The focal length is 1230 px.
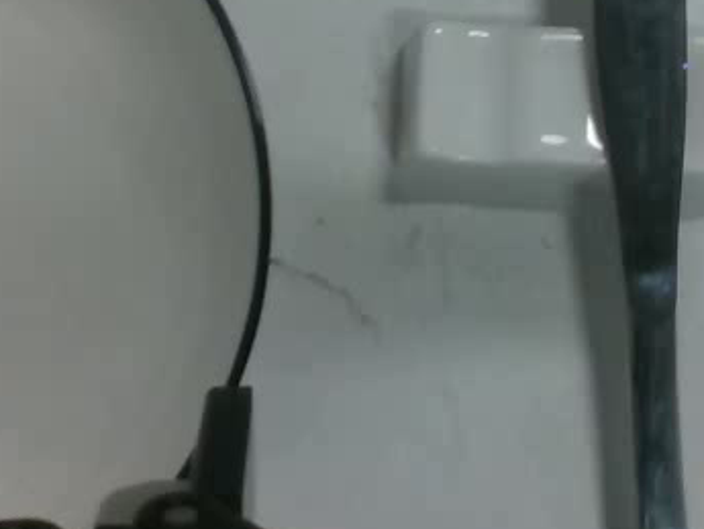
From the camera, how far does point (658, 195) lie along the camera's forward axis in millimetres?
252

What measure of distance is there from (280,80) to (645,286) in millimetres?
88

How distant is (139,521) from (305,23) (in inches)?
6.37

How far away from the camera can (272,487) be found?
0.837ft

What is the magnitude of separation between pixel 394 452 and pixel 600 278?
0.187ft

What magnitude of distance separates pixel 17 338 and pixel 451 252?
0.303 ft

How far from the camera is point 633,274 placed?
10.05 inches

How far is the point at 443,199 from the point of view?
26.4 centimetres

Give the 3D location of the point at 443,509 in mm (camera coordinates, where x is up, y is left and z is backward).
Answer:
(-50, -19, -257)

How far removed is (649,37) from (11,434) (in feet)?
0.496

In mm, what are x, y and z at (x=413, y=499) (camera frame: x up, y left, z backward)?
(-48, -12, -257)

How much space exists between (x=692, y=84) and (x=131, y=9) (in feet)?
0.386

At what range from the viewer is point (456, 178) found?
25.9 cm

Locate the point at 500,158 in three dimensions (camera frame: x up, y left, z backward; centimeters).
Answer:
(2.2, -3.0, -25.1)

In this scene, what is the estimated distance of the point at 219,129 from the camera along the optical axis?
256 mm

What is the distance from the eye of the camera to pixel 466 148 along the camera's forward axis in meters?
0.252

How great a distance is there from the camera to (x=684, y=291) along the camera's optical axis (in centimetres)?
26.4

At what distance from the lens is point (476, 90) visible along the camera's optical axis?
253mm
